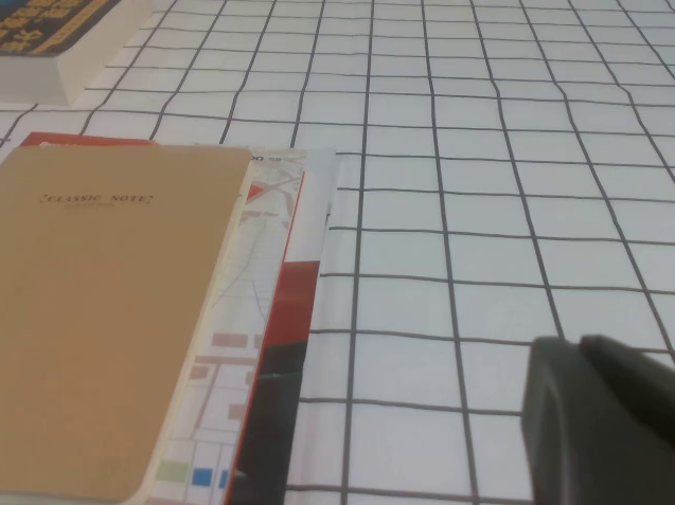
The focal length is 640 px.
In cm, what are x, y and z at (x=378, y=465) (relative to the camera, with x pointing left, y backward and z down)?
(-1.6, -24.6, 8.2)

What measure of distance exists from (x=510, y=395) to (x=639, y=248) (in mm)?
133

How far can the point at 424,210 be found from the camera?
375mm

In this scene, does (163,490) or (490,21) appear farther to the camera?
(490,21)

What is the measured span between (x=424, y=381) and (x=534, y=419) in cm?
16.9

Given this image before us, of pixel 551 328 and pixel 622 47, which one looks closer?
pixel 551 328

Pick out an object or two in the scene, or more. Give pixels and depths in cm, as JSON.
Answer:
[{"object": "tan notebook", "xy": [93, 316], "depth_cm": 26.7}]

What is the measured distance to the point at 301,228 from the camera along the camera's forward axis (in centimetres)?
35.7

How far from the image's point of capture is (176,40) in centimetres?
56.9

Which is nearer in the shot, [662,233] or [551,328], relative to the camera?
[551,328]

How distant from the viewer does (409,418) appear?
263mm

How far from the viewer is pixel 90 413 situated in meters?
0.230

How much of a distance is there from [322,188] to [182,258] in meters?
0.120

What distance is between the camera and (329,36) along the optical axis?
57.8cm

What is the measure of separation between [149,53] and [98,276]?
1.055 ft

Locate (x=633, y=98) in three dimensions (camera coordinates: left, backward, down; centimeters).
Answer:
(-21.9, -48.4, -11.4)

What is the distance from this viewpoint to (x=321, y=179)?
0.396 meters

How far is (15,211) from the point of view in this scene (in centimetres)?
32.5
